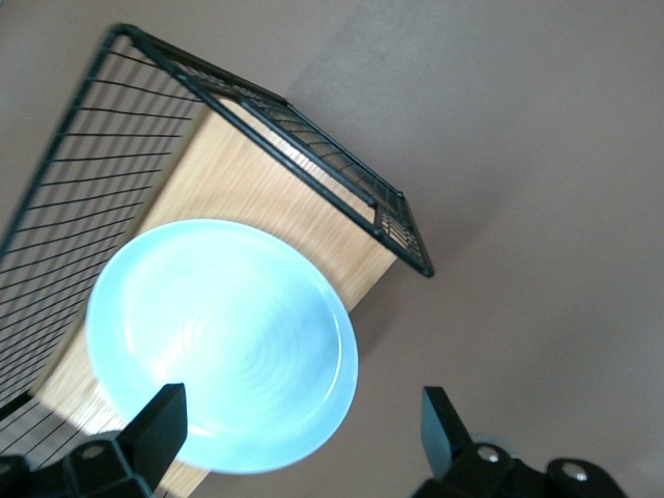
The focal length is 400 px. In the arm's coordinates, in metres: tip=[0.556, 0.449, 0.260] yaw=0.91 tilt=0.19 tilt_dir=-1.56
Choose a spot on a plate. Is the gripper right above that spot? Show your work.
Plate: pixel (224, 342)
Where the gripper would land: (337, 313)
Error right in the picture ≈ -0.078 m
Error up in the picture ≈ -0.027 m
Picture right, in the arm's axes = (cos(yaw), sin(yaw)) = (cos(0.91), sin(0.91)) = (0.614, 0.790)
Picture up, in the arm's axes = (-sin(yaw), cos(yaw)) = (-0.790, 0.614)
Move = error right × picture right + error up × picture up = -0.078 × (0.614, 0.790) + (-0.027) × (-0.790, 0.614) = (-0.027, -0.078) m
Goal = tip + move = (0.556, 0.449) + (-0.027, -0.078) = (0.529, 0.371) m
Distance to move = √((-0.027)² + (-0.078)²) = 0.083 m
Lined up (within 0.02 m)? 0.083 ≥ 0.02, so no
